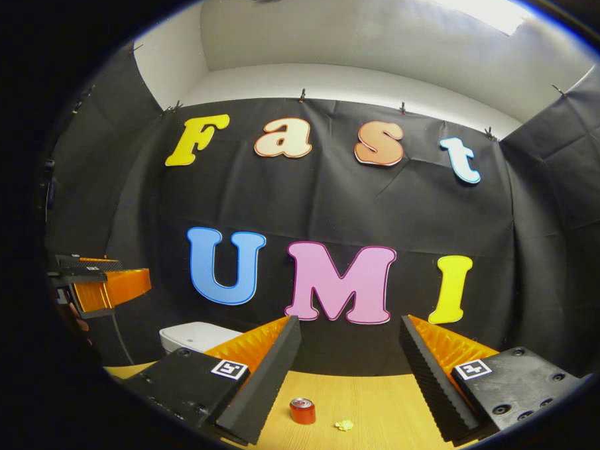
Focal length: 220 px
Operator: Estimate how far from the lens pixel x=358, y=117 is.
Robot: Approximately 31.7 in.
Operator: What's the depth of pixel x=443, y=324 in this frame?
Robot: Close to 21.1 in.
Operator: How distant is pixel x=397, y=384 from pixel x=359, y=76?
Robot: Straight line: 88.8 in.
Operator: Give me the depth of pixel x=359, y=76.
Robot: I'd say 52.0 in.
